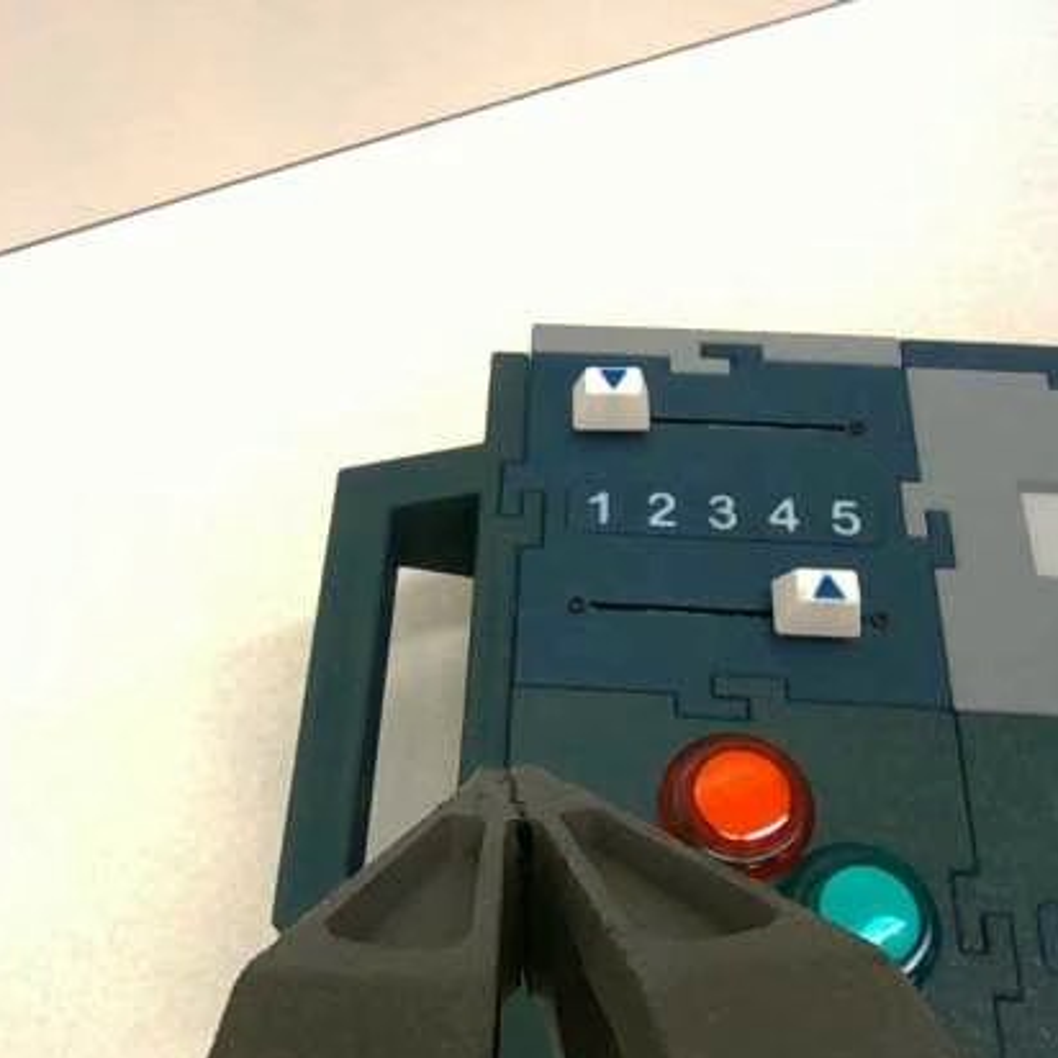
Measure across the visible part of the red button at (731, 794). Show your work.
True size ≈ 3.2 cm
Edges: (672, 763), (810, 836)
Size in pixels = √((810 - 672)² + (836 - 763)²) = 156 px
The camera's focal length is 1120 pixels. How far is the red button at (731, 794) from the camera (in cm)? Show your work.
Depth = focal length · true size / size in pixels = 1120 · 3.2 / 156 = 23.0 cm
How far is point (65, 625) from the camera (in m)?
0.315
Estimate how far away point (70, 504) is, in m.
0.334
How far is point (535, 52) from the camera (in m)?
0.405
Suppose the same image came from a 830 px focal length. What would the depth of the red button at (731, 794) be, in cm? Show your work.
Depth = focal length · true size / size in pixels = 830 · 3.2 / 156 = 17.0 cm
